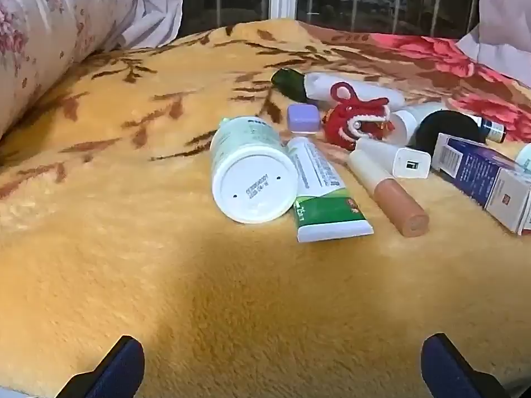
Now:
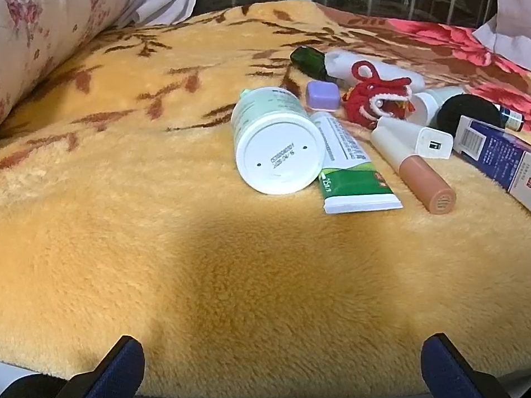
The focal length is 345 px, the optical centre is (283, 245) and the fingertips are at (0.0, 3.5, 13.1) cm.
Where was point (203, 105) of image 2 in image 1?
[186, 132]
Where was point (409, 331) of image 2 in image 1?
[382, 354]
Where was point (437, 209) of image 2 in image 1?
[410, 232]
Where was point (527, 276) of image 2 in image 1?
[503, 294]
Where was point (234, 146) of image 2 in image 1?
[210, 178]
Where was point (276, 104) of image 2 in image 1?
[251, 136]
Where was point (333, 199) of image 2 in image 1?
[307, 227]
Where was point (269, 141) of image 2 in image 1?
[243, 173]
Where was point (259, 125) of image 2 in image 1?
[234, 158]
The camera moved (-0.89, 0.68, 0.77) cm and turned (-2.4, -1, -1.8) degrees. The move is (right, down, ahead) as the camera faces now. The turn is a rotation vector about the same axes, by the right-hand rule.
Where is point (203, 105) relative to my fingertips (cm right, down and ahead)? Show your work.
Match in image 1: (186, 132)
Lens distortion: too large to triangulate
Estimated depth ≈ 28.8 cm
Right of the camera ≈ -7.3 cm
Down from the camera ≈ -12.7 cm
From the fingertips = (right, down, depth) - fingertips = (-7.3, -12.7, 28.8) - (0.0, 3.5, 13.1) = (-7.3, -16.2, 15.7) cm
Between the fingers? no
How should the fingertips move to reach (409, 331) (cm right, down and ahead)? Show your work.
Match in image 1: (382, 354)
Lens distortion: too large to triangulate
Estimated depth ≈ 13.7 cm
Right of the camera ≈ 5.4 cm
Down from the camera ≈ 3.7 cm
From the fingertips = (right, down, depth) - fingertips = (5.4, 3.7, 13.7) - (0.0, 3.5, 13.1) = (5.4, 0.2, 0.6) cm
Between the fingers? no
